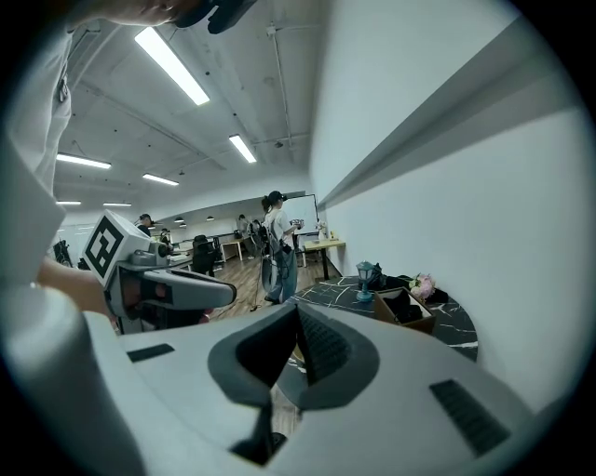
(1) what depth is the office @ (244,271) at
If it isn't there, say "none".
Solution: It's 3.48 meters away.
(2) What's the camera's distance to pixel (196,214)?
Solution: Roughly 4.43 meters from the viewpoint.
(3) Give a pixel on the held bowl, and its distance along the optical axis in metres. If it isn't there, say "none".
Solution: none
